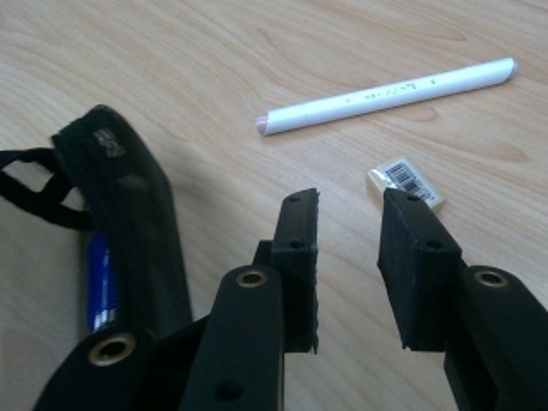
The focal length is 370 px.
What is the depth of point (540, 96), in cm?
20.2
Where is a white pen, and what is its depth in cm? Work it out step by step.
Position in the image: (387, 95)
Edge pixels: (256, 125), (516, 68)
Span in the image = √((516 - 256)² + (125 - 68)²) = 266 px
True span ≈ 14.4 cm
Distance from the camera = focal length · true span / span in the image = 370 · 14.4 / 266 = 20.0 cm
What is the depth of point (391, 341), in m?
0.15
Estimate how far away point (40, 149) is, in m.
0.15
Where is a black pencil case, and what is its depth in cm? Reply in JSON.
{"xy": [108, 142], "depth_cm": 14.1}
